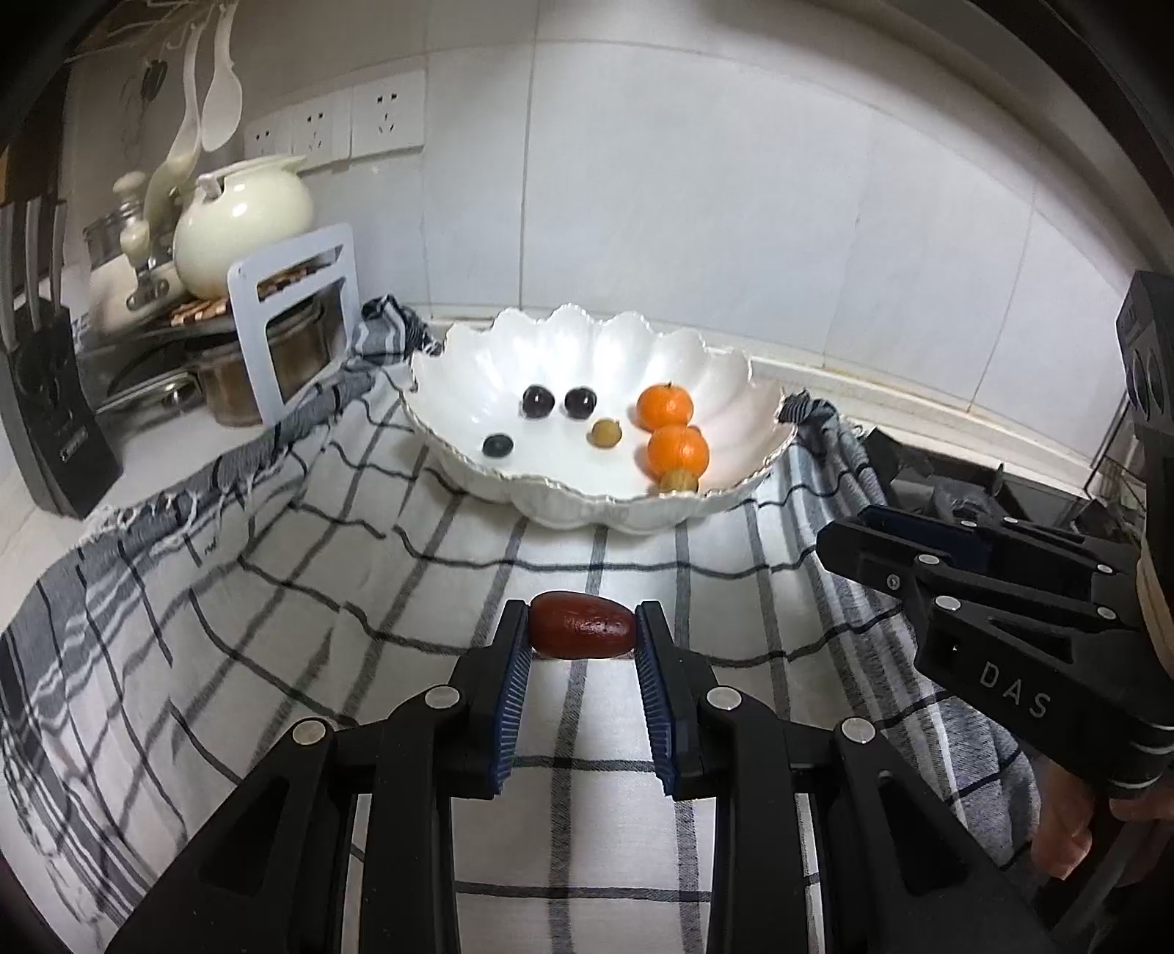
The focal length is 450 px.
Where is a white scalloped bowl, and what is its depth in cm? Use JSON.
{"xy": [734, 381], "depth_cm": 37.1}
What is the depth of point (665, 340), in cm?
41.5
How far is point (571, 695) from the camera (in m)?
0.205
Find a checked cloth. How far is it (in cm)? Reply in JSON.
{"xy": [294, 588], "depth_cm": 23.3}
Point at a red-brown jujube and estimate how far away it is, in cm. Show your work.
Position in the image: (582, 624)
Endpoints: (582, 593), (582, 659)
Apparent size = 659 - 593 = 66 px
Physical size ~ 1.8 cm
Depth = focal length * physical size / apparent size = 450 * 1.8 / 66 = 12.3 cm
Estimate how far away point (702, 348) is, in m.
0.398
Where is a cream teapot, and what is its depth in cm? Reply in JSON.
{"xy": [243, 219], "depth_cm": 25.2}
